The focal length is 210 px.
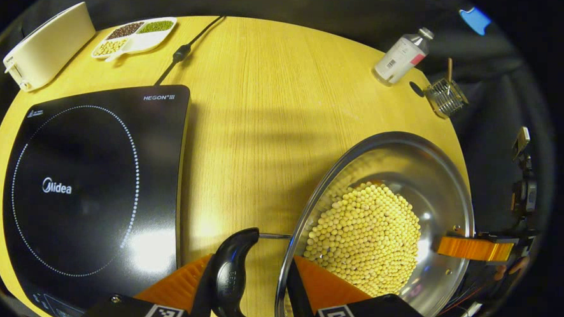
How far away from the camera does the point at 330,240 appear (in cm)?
18.4

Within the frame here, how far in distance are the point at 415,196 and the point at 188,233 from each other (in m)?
0.279

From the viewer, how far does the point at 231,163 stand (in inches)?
8.67

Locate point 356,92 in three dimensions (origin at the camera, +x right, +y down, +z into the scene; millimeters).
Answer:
(141, -138, 341)

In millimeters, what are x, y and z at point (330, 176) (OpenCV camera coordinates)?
(37, 15, 151)

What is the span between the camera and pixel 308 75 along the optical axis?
1.045 feet

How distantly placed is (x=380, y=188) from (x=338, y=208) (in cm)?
6.6

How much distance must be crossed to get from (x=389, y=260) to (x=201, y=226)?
8.59 inches

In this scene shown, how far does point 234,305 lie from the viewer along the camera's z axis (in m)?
0.093

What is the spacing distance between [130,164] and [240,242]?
0.409 feet

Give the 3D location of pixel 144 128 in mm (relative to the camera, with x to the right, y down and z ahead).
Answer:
(-129, -36, 160)

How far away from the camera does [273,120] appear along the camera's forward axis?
0.260 m

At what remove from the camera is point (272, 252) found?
19.5 cm

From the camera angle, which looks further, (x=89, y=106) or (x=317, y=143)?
(x=317, y=143)

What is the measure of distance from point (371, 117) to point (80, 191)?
0.417m

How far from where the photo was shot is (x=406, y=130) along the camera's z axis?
351 mm

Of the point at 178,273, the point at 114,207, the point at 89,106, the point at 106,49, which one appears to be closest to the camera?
the point at 178,273

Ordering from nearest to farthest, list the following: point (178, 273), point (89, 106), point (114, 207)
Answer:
1. point (178, 273)
2. point (114, 207)
3. point (89, 106)

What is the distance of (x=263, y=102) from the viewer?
267 mm

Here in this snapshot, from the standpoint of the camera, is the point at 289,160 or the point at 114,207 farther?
the point at 289,160

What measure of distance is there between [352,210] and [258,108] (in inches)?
7.18

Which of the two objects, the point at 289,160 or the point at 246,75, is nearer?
the point at 289,160

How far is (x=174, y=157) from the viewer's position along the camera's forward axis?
16.0 centimetres
